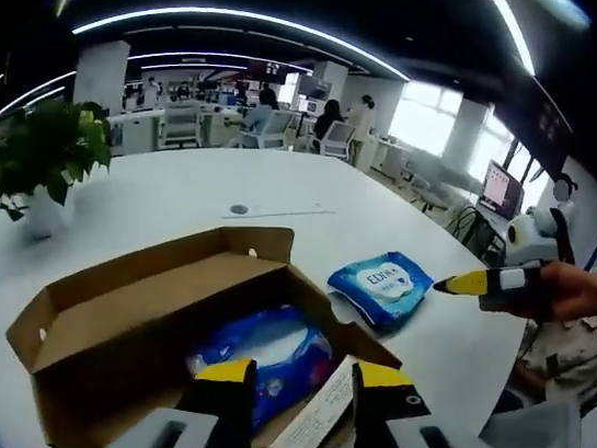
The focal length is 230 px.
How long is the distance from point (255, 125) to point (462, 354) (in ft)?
8.657

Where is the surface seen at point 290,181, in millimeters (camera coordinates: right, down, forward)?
(-25, -136, 727)

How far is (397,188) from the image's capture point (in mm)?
3739

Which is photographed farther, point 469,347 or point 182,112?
point 182,112

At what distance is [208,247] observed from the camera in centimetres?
32.9

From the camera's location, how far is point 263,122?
2342mm

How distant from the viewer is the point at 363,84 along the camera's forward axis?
497.1cm

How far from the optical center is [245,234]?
0.315 meters

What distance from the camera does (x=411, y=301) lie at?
0.305 m

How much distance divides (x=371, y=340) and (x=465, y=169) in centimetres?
470.7

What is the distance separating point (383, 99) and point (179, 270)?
225.82 inches

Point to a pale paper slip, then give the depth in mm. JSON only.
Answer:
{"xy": [311, 414], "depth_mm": 129}

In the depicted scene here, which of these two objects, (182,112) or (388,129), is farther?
(388,129)

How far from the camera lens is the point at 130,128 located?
2.113 m

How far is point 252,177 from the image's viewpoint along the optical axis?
2.247 ft

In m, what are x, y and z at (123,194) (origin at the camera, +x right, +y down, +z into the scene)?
(-0.451, -0.094, 0.469)

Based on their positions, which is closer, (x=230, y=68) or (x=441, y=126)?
(x=441, y=126)

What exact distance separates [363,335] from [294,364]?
68mm

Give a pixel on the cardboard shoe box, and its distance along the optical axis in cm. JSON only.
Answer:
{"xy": [129, 320], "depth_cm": 14.4}
